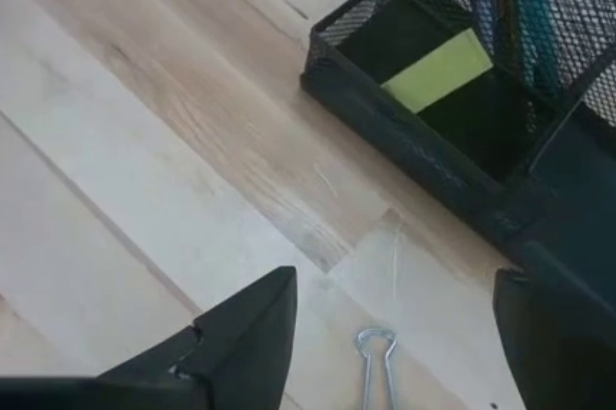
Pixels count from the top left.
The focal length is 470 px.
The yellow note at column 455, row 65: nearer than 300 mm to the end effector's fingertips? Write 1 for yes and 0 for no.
1
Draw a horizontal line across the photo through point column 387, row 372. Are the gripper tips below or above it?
above
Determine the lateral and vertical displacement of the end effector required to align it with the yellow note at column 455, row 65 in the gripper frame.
right 35 mm / up 41 mm
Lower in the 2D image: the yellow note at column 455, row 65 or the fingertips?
the fingertips
